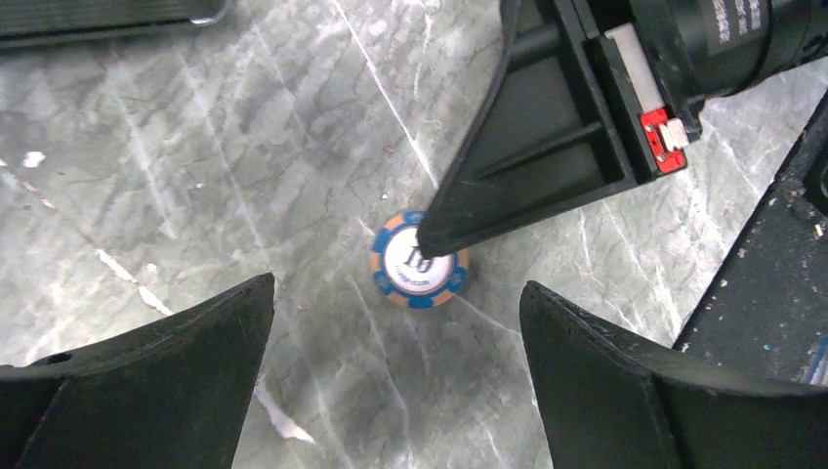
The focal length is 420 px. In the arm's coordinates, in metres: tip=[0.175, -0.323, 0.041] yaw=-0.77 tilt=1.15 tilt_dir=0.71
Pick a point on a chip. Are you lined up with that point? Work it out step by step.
Chip: at (421, 282)
Spot straight below the gripper: (384, 295)
Error right in the image ≈ 0.014 m
Error up in the image ≈ 0.005 m
Image right, in the arm's axes = (cos(yaw), sin(yaw)) = (cos(-0.77), sin(-0.77)) = (0.718, -0.696)
Image up, in the arm's axes = (-sin(yaw), cos(yaw)) = (0.696, 0.718)
Move = error right · image right + error up · image up = 0.014 · (0.718, -0.696) + 0.005 · (0.696, 0.718) = (0.014, -0.006) m
Goal = tip + move = (0.175, -0.323) + (0.014, -0.006) = (0.189, -0.329) m
Length of the move = √(0.014² + (-0.006)²) = 0.015 m
Lined up (within 0.02 m)? 0.015 < 0.02, so yes
